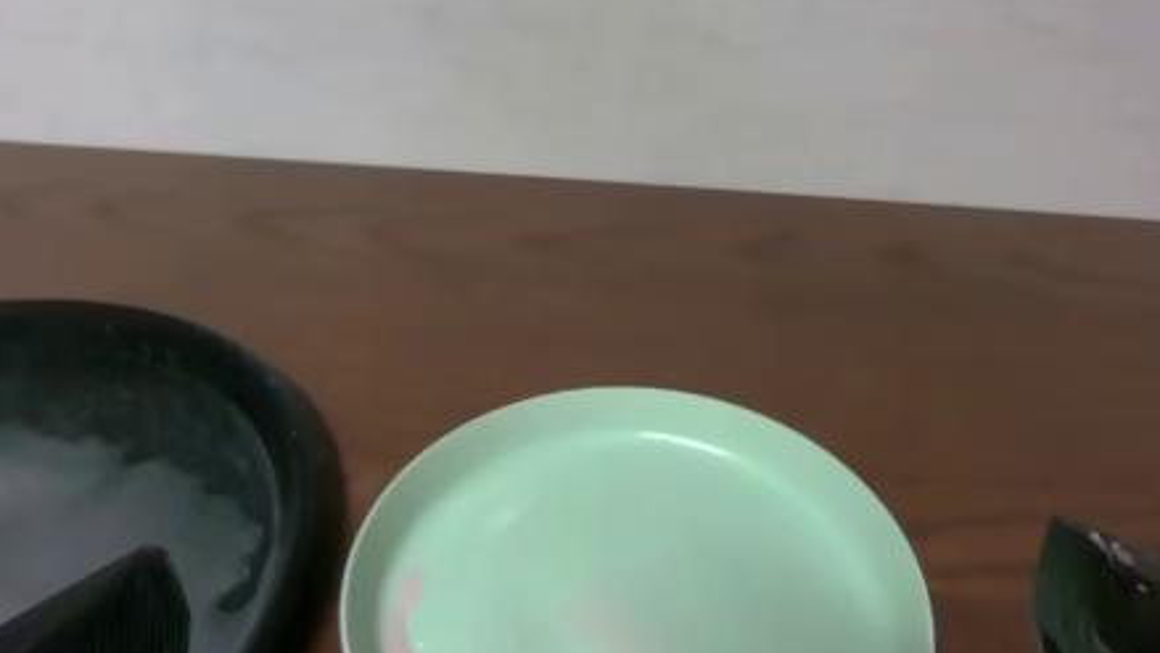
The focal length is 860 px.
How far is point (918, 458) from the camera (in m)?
0.372
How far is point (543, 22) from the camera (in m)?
0.588
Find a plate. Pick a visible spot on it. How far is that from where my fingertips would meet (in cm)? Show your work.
Where the fingertips would meet: pixel (582, 605), depth: about 9.5 cm
Plate: pixel (635, 593), depth: about 29.8 cm
Ahead = object depth - fingertip depth = 29.8 - 9.5 = 20.3 cm
Right of the fingertips: about 1.8 cm
Down from the fingertips: about 7.1 cm
Straight-line distance = sqrt(ahead^2 + right^2 + down^2) = sqrt(20.3^2 + 1.8^2 + 7.1^2) = 21.6 cm
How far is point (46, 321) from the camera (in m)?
0.431
